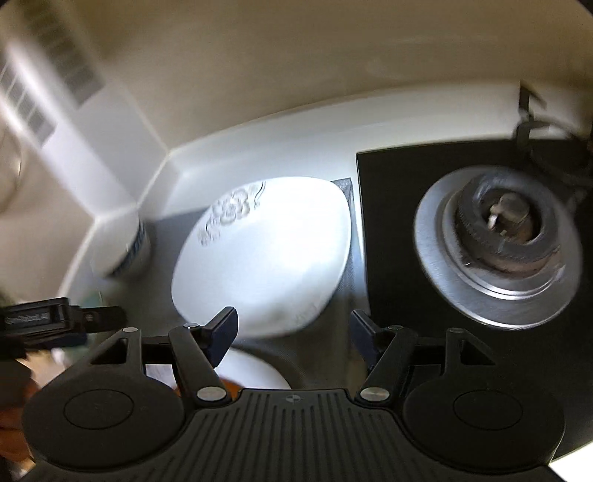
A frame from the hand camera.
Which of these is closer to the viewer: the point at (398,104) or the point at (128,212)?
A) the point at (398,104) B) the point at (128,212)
A

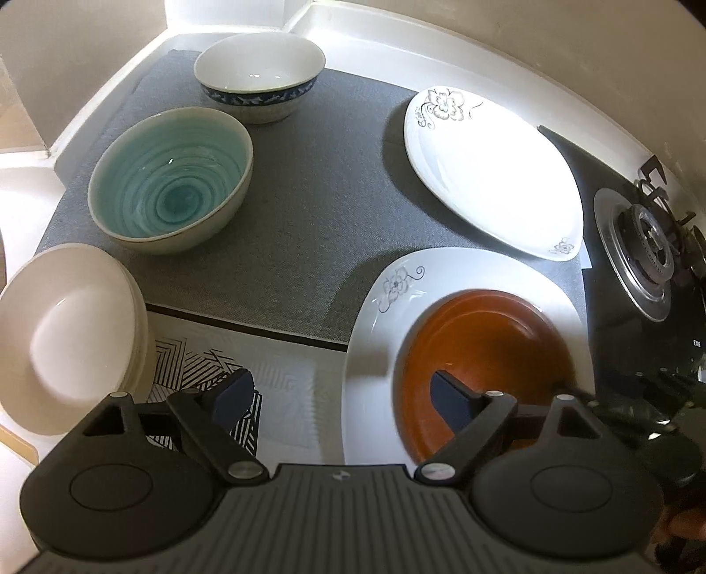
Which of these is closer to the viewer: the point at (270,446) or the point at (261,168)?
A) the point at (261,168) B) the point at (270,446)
B

